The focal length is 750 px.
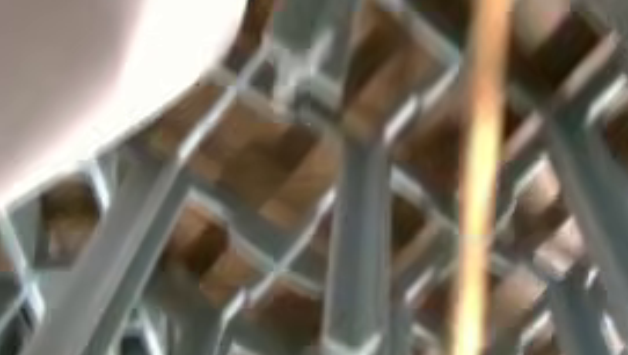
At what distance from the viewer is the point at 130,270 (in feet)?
0.552

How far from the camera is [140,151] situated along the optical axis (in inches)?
8.13

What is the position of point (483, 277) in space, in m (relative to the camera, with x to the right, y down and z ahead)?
(0.050, 0.029, 0.215)

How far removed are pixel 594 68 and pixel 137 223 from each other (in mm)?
120

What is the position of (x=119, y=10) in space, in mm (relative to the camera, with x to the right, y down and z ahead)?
(-29, -25, 119)

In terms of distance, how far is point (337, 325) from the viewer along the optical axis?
13.6 cm

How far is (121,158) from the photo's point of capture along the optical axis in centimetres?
21.1

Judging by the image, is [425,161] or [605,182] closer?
[605,182]

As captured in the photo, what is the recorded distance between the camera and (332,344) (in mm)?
133

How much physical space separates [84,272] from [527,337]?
0.427 feet

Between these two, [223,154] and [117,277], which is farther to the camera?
[223,154]

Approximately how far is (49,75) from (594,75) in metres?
0.137

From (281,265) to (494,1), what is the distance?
0.091 m

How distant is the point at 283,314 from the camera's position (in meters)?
0.245

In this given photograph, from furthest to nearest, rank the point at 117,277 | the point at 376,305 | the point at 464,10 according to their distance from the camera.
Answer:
the point at 464,10, the point at 117,277, the point at 376,305

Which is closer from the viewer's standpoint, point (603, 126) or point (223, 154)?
point (603, 126)

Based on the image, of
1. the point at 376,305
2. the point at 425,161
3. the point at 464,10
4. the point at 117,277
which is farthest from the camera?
the point at 425,161

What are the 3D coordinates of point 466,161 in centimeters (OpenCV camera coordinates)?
(4.0, -0.4, 19.3)

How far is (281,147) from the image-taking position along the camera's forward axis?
21.5 cm

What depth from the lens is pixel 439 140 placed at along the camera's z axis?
205 mm

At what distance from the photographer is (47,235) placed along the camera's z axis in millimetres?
234

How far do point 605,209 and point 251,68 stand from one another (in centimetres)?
8.7

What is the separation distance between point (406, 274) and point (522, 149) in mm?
52
